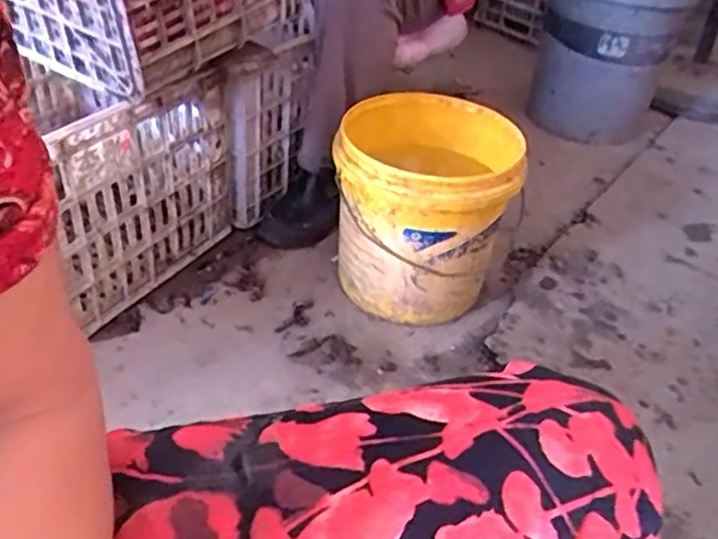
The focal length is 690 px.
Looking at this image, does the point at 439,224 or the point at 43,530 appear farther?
the point at 439,224

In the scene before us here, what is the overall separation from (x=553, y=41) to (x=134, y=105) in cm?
114.6

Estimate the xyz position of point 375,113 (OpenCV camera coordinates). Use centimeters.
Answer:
(2.6, -25.2, 110.9)

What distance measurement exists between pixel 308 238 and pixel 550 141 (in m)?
0.71

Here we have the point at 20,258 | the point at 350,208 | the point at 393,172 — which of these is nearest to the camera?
the point at 20,258

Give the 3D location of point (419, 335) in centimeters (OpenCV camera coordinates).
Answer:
(9.0, 9.9, 103.3)

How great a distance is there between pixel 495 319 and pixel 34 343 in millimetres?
863

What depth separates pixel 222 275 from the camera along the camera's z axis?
112.3 centimetres

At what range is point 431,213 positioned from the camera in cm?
91.0

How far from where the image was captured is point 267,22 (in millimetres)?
977

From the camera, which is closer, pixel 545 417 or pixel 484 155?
pixel 545 417

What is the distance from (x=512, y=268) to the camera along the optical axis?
122.5 cm

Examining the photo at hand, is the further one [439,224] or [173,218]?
[173,218]

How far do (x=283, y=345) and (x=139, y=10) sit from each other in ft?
1.55

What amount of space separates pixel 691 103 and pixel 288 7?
110.7 cm

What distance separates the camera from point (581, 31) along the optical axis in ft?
4.94

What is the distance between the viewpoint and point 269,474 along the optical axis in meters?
0.28

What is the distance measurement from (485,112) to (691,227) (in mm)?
501

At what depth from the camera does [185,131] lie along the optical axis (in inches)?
40.52

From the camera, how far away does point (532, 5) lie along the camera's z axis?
198.4 cm

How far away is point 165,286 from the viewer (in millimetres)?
1070

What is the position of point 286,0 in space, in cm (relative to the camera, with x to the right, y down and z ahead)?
(-10.4, -38.7, 98.9)

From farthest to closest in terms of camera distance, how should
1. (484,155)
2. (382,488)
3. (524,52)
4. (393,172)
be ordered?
1. (524,52)
2. (484,155)
3. (393,172)
4. (382,488)
